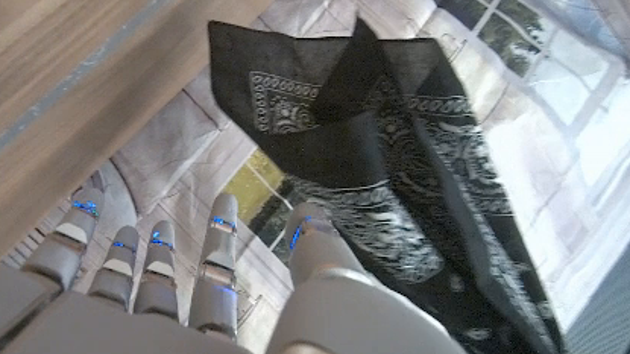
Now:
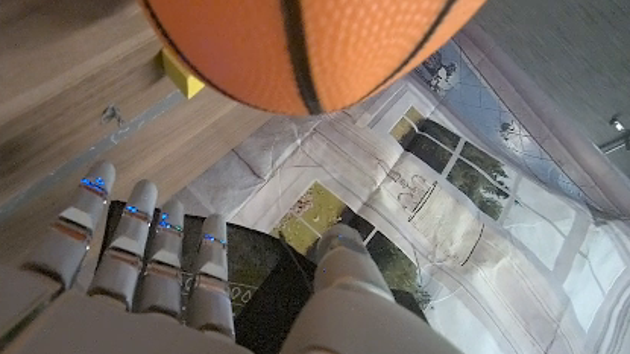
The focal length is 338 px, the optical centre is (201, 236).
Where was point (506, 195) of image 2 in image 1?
[537, 50]
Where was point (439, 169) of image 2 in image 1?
[471, 25]
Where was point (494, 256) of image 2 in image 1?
[512, 113]
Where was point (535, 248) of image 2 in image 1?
[556, 104]
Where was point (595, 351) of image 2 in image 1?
[595, 201]
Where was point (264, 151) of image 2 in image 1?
[291, 16]
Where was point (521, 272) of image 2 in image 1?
[537, 129]
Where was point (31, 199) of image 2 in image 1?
[107, 53]
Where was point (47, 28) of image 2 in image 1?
out of view
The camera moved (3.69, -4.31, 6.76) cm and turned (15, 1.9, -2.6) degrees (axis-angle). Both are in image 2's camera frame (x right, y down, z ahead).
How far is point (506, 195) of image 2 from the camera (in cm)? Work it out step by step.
Match in image 1: (537, 50)
Lens distortion: small, but non-square pixels can throw off triangulation
Estimated depth ≈ 65.2 cm
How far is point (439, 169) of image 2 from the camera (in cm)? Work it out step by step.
Match in image 1: (471, 25)
Lens distortion: small, but non-square pixels can throw off triangulation
Estimated depth ≈ 64.6 cm
